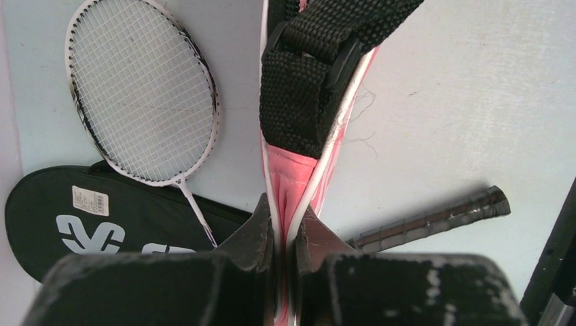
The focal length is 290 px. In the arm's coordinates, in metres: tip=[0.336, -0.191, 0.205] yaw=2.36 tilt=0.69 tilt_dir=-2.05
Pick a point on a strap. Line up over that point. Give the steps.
Strap: at (341, 27)
Where the gripper would land: (328, 142)
Gap right in the image ≈ 0.029 m
Gap up in the image ≈ 0.068 m
Image right, in the arm's axes = (cos(yaw), sin(yaw)) = (cos(2.36), sin(2.36)) = (-0.710, 0.704)
Image up, in the arm's axes = (-sin(yaw), cos(yaw)) = (-0.704, -0.710)
Move = gap right × image right + gap up × image up = 0.029 × (-0.710, 0.704) + 0.068 × (-0.704, -0.710) = (-0.068, -0.028) m
Target = tip + move = (0.336, -0.191) + (-0.068, -0.028) = (0.268, -0.219) m
Distance to move = √((-0.068)² + (-0.028)²) = 0.074 m
Already lined up (within 0.02 m)? 0.074 ≥ 0.02, so no
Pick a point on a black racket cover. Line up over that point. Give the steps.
Black racket cover: at (83, 210)
Where the gripper would land: (328, 142)
Gap right in the image ≈ -0.359 m
Gap up in the image ≈ -0.110 m
Image right, in the arm's axes = (cos(yaw), sin(yaw)) = (cos(2.36), sin(2.36)) = (-0.710, 0.704)
Image up, in the arm's axes = (-sin(yaw), cos(yaw)) = (-0.704, -0.710)
Move = gap right × image right + gap up × image up = -0.359 × (-0.710, 0.704) + (-0.110) × (-0.704, -0.710) = (0.332, -0.175) m
Target = tip + move = (0.336, -0.191) + (0.332, -0.175) = (0.668, -0.366) m
Distance to move = √(0.332² + (-0.175)²) = 0.375 m
Already lined up (within 0.02 m)? 0.375 ≥ 0.02, so no
